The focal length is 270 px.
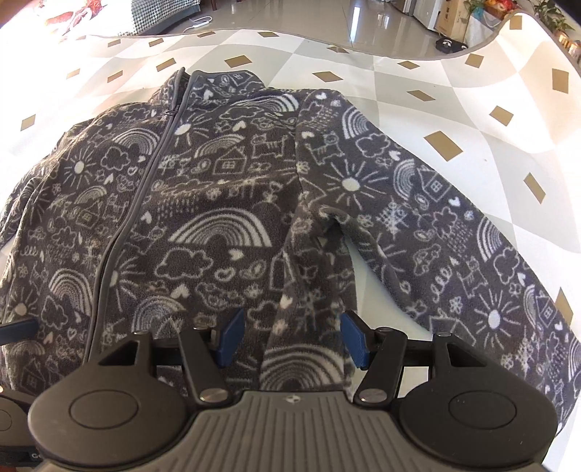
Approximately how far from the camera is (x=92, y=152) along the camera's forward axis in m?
0.24

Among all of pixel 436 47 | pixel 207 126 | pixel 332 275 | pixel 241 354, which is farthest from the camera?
pixel 436 47

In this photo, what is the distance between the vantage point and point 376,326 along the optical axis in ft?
0.62

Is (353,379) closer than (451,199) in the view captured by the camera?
Yes

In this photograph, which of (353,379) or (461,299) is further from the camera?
(461,299)

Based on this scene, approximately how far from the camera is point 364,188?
236 millimetres

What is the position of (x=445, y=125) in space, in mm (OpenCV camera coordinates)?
(213, -175, 304)

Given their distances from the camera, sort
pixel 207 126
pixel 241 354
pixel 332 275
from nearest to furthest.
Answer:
pixel 241 354, pixel 332 275, pixel 207 126

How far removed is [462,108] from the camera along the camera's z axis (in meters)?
0.37

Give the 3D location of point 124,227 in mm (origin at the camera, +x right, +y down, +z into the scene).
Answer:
(-148, -21, 207)

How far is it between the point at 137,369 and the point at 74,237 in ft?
0.73

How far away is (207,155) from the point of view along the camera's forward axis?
244mm

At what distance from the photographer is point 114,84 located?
419 millimetres

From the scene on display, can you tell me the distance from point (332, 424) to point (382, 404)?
0.045 feet

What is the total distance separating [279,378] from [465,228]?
210 millimetres

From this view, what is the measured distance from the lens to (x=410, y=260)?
20.3 centimetres

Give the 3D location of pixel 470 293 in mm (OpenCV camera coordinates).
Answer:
(150, 35, 192)

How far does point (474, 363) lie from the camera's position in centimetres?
6.6

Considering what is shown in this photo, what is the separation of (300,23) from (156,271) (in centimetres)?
184.1

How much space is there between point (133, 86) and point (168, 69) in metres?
0.08

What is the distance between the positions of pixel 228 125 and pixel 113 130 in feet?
0.51

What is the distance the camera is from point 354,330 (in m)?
0.11

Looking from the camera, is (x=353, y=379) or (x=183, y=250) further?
(x=183, y=250)
